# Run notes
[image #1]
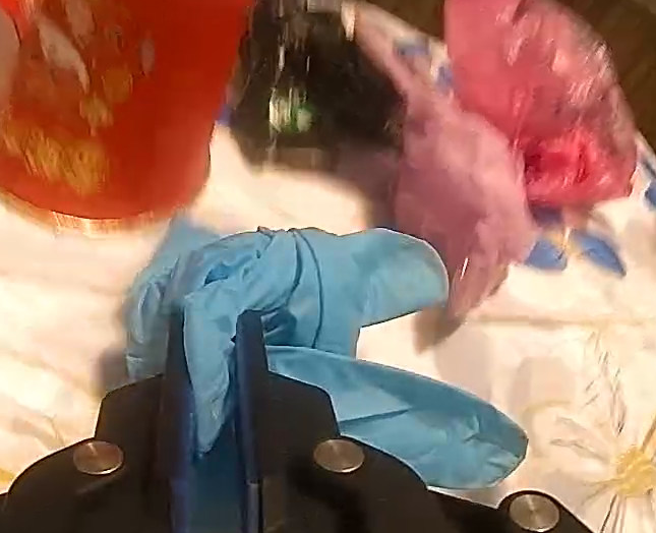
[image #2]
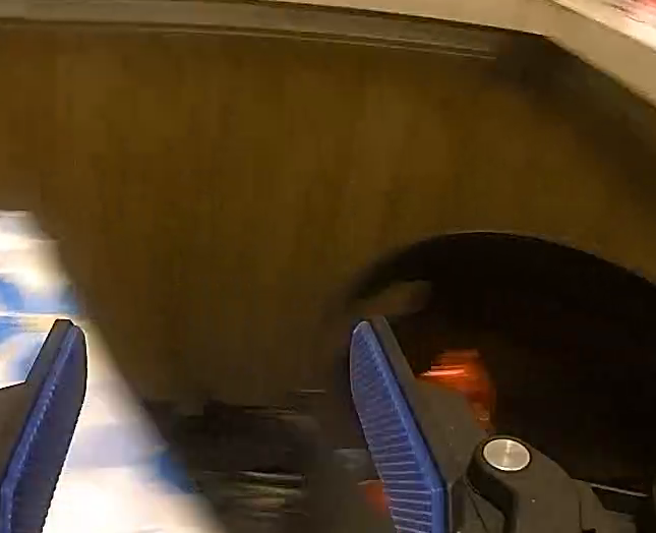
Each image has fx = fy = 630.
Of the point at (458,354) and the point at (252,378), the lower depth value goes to the point at (458,354).
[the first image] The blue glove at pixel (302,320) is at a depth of 133 mm.
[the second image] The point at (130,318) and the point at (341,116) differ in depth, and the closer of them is the point at (341,116).
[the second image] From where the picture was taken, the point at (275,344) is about 944 mm away.
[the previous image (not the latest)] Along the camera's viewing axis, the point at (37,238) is 158 mm out.
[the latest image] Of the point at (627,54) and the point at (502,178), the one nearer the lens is the point at (627,54).
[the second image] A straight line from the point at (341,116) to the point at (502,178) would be 251 mm long.
